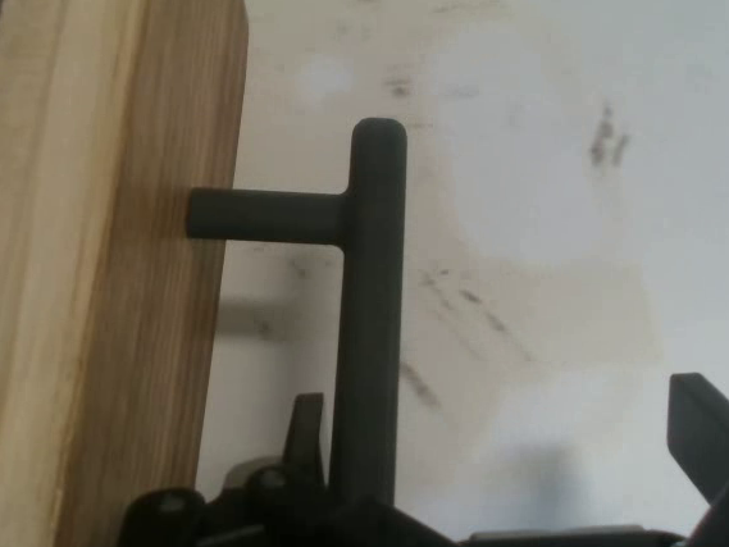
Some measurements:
- viewer distance to point 701,246: 0.271 m
- spatial distance point 596,168 to point 565,405: 0.088 m
- point 295,290 depth: 0.263 m
